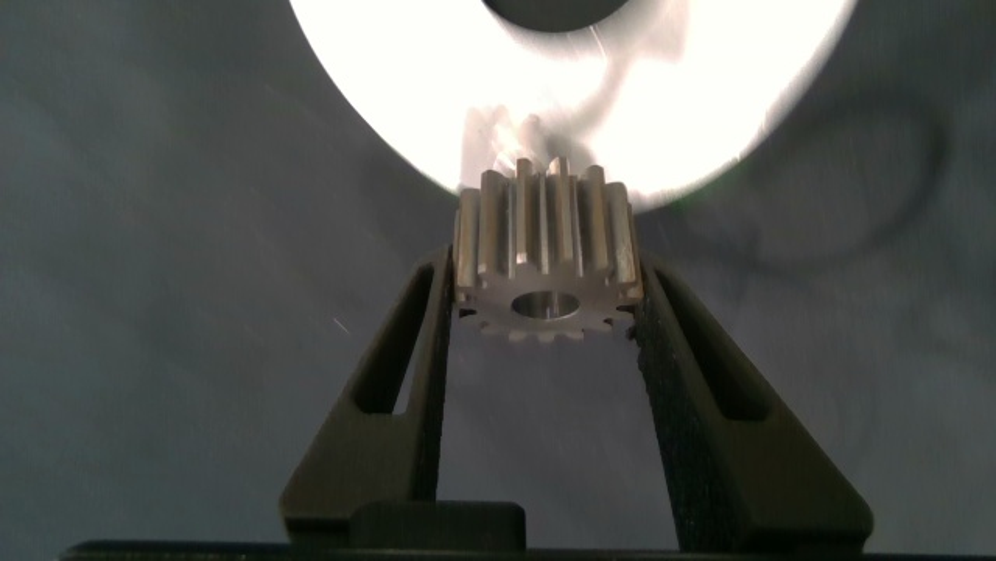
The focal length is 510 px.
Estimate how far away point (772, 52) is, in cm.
12.9
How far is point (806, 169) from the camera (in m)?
0.148
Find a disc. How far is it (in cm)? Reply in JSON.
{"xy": [648, 94], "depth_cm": 13.5}
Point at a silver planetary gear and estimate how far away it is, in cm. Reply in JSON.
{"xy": [548, 282], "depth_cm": 10.5}
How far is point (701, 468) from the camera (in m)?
0.077
